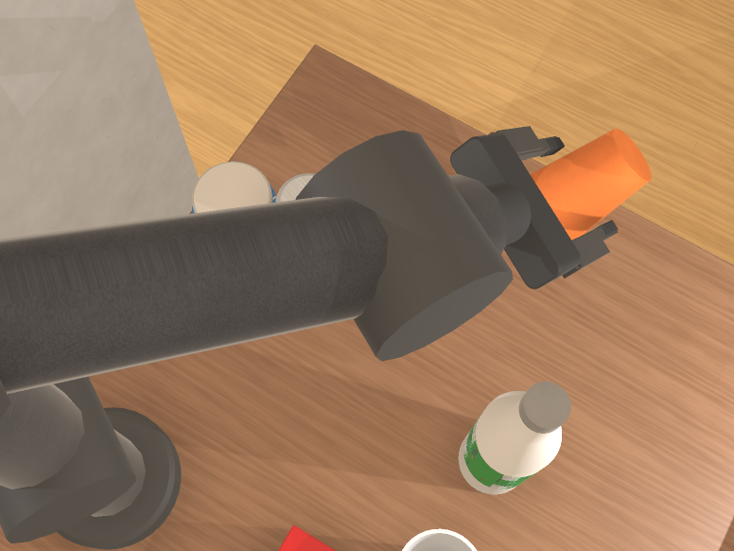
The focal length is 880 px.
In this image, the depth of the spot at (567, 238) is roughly 24.5 inches.
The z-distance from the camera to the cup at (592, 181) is 28.0 inches.
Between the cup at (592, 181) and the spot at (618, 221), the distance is 6.1 inches.
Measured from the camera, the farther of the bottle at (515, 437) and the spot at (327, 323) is the bottle at (515, 437).
